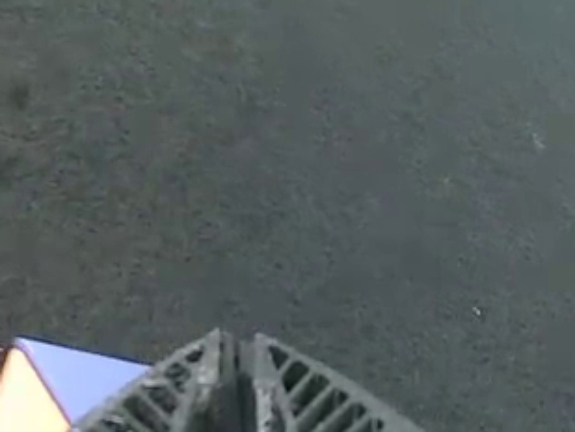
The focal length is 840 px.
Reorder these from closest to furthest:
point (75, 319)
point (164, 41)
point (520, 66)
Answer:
point (75, 319), point (164, 41), point (520, 66)

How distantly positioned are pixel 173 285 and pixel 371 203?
0.066 m

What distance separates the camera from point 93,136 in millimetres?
239

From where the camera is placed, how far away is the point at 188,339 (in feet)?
0.684

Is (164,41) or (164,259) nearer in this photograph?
(164,259)

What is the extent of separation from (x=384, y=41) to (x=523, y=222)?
82 millimetres

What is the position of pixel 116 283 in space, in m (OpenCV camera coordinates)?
(-0.043, 0.017, 0.213)

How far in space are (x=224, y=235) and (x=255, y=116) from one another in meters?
0.047

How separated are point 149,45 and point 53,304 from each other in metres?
0.097

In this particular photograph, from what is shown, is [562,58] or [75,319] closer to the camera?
[75,319]

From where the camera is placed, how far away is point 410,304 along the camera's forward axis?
23.0 cm

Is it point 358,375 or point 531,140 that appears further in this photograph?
point 531,140

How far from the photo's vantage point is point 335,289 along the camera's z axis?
0.745ft

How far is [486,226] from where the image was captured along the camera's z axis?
25.4 centimetres

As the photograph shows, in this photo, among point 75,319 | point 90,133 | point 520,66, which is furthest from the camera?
point 520,66

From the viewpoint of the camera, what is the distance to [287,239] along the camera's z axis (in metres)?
0.233

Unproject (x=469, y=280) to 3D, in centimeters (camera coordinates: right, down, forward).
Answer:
(5.2, 1.8, 24.0)

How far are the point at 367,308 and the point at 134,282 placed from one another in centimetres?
6.2

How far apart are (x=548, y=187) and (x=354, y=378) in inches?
4.00

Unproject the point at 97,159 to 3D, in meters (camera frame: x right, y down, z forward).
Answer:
(-0.052, -0.016, 0.234)

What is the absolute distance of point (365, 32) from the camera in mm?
295

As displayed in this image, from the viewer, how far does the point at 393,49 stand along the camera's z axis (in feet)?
0.962

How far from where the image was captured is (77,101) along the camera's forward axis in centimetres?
24.5
